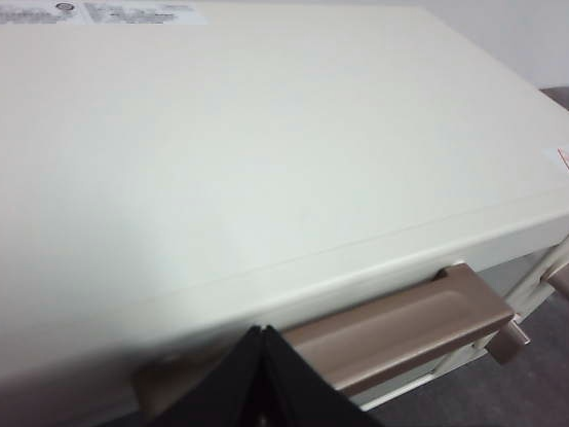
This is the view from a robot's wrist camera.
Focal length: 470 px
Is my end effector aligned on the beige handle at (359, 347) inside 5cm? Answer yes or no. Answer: yes
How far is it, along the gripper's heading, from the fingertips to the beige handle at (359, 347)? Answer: roughly 2.4cm
